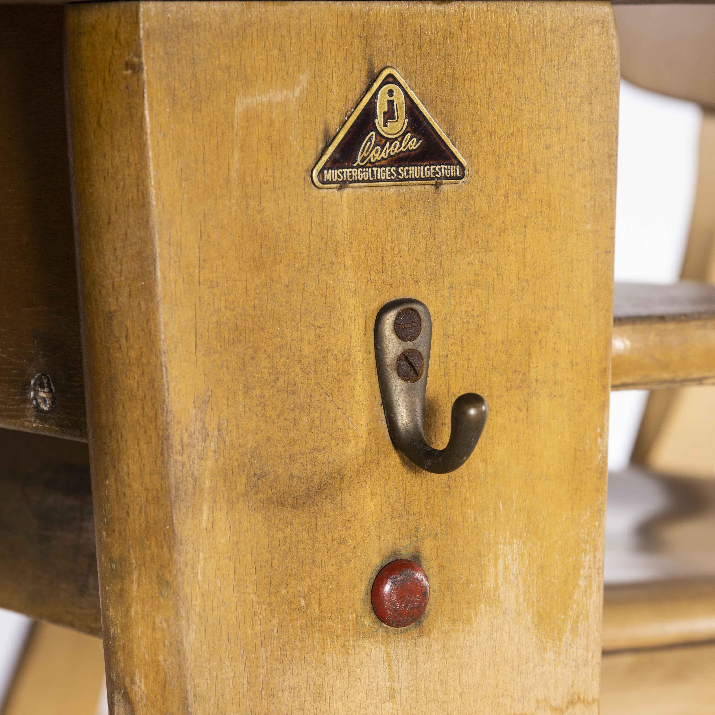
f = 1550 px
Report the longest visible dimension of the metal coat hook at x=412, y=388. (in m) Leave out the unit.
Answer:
0.047
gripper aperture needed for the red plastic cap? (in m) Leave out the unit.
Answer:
0.016
